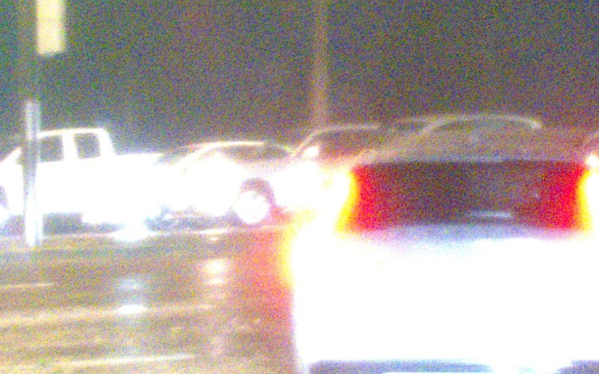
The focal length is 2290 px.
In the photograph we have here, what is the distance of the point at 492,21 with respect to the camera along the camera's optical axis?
61020mm

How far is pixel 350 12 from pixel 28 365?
3296 centimetres

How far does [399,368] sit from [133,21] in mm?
48806

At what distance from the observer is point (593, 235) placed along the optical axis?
394 inches

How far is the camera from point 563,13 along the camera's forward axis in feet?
196

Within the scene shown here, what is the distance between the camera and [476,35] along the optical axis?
203ft

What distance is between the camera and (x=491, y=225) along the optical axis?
10059mm

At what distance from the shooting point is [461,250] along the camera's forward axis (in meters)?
10.1

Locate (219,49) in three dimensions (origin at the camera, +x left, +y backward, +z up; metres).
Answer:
(2.13, -60.52, 3.61)

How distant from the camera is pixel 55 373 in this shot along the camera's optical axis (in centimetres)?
1423

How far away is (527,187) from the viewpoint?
33.3ft

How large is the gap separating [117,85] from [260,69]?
5970 millimetres

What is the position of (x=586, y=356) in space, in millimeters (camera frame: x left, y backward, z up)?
(-1243, -9930, -726)

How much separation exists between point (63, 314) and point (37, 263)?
666 centimetres

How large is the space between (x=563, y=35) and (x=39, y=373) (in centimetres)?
4847

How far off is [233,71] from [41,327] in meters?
41.6

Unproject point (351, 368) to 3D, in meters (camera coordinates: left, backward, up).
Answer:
(-0.23, -10.16, -0.80)

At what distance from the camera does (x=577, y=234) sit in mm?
9954

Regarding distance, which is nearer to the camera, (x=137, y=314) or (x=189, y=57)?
(x=137, y=314)
